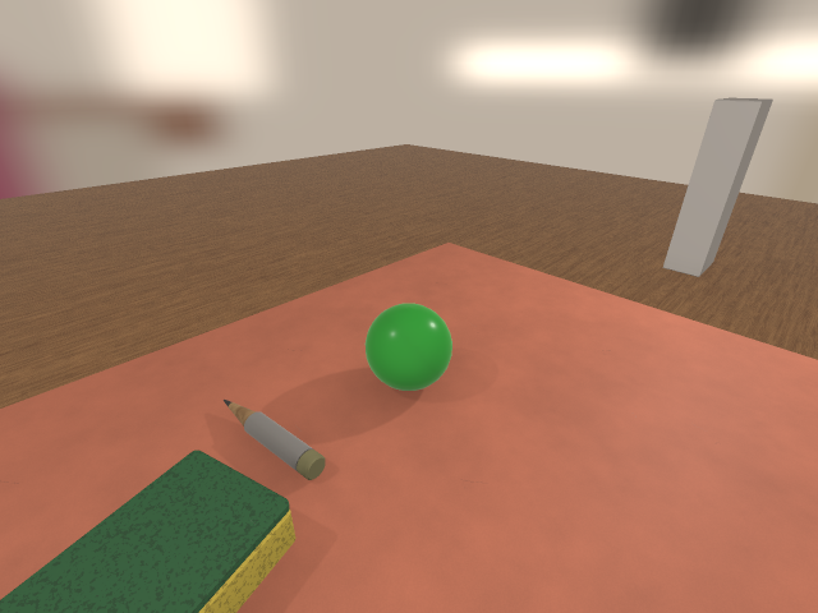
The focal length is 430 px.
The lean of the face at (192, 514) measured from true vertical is 90 degrees.
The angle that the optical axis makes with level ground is 28 degrees.
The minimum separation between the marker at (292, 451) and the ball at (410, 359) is 3 inches.
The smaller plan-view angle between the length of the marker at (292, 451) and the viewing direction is 52 degrees.
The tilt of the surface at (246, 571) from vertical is 1 degree.
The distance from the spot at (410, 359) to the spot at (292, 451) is 4 inches.
